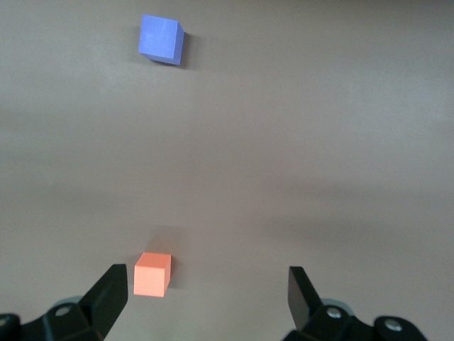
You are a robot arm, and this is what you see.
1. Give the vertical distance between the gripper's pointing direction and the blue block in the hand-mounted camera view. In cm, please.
Looking through the wrist camera, the vertical separation between the gripper's forward line and the blue block is 25.2 centimetres up.
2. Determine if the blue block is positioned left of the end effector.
yes
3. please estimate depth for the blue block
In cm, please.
The camera is separated from the blue block by 45.0 centimetres.
